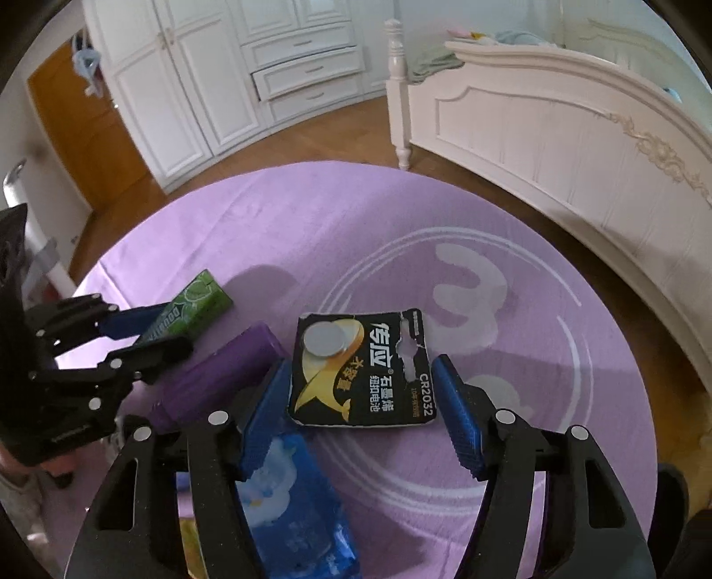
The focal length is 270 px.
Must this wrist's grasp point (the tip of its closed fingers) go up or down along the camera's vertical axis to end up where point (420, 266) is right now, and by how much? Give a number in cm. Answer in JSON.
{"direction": "up", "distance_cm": 5.4}

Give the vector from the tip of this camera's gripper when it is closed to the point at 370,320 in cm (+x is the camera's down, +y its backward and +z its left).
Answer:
(-2.5, -0.1, -0.5)

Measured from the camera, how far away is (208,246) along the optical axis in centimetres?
19.5

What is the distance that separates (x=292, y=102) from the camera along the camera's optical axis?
166.2cm

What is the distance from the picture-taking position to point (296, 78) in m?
1.515

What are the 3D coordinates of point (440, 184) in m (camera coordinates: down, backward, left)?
(-0.083, -0.188, -0.062)

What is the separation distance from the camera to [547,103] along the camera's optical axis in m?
0.470

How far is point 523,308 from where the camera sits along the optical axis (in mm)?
127

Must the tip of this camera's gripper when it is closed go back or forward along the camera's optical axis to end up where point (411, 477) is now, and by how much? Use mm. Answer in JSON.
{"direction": "back", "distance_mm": 31}

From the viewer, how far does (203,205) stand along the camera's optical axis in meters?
0.229

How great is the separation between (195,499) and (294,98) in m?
2.263

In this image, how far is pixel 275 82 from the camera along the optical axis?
1459mm

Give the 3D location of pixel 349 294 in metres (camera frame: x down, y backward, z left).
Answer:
(-0.001, -0.153, 0.004)

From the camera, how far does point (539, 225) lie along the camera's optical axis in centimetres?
89.8

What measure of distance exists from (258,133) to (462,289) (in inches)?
84.03

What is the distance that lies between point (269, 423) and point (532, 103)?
88.9cm

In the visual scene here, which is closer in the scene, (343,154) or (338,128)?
(343,154)

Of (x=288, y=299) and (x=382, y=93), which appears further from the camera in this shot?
(x=382, y=93)

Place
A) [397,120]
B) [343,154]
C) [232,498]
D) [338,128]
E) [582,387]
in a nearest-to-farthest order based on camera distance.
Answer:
[232,498] → [582,387] → [397,120] → [343,154] → [338,128]

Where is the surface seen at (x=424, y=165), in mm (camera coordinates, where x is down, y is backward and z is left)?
(-629, -1198, -322)

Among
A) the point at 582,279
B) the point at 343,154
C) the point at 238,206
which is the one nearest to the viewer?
the point at 582,279

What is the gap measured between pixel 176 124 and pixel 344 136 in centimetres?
117.4

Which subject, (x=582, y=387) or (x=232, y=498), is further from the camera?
(x=582, y=387)

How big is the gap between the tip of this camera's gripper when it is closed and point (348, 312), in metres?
0.034

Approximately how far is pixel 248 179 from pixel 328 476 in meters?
0.249

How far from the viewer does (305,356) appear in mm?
120

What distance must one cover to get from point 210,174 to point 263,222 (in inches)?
73.58
